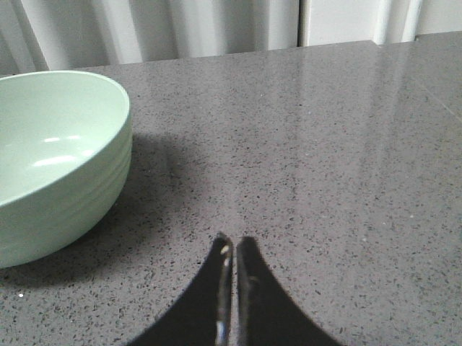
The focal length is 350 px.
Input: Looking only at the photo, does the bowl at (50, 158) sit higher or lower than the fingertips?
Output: higher
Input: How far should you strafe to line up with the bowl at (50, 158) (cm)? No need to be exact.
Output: 18 to the left
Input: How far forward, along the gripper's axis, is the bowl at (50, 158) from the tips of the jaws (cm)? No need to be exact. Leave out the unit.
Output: 24
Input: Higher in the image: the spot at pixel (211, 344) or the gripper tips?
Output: the gripper tips
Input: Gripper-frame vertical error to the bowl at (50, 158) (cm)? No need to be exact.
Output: 5 down
